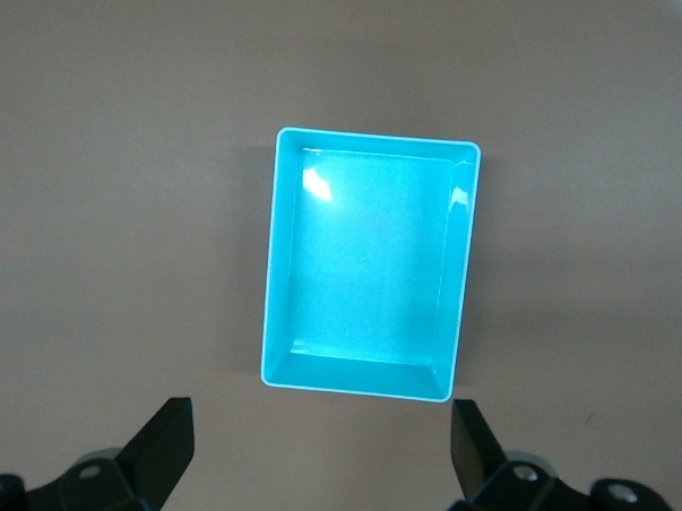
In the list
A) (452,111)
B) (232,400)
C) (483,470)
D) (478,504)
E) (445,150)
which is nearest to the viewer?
(478,504)

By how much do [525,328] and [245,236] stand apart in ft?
1.412

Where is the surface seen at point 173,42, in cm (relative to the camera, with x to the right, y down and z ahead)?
(-23.5, -29.9, 61.7)

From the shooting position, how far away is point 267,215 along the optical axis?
636mm

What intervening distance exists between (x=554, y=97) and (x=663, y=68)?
151mm

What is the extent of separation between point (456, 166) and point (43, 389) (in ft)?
2.316

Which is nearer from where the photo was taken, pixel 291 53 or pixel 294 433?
pixel 291 53

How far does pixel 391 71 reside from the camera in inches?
23.94

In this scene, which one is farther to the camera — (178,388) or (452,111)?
(178,388)

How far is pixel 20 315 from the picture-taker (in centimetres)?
66.9

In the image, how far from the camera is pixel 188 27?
0.615m

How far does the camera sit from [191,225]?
25.31 inches

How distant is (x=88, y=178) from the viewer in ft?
2.108

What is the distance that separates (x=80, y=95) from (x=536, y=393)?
2.610ft

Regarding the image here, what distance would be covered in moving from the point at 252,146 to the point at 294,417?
0.408 meters

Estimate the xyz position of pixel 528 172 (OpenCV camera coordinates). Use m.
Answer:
(0.265, -0.118, 0.613)

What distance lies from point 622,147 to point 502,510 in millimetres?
663

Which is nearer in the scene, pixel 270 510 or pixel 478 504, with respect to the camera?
pixel 478 504

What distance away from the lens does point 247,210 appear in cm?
63.7

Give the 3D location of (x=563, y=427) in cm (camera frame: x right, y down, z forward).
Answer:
(33.7, 26.1, 64.9)

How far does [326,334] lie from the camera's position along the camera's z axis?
0.649 metres

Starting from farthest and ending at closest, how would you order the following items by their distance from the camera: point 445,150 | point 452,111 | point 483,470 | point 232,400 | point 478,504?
point 232,400
point 452,111
point 445,150
point 483,470
point 478,504

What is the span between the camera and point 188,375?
667 millimetres
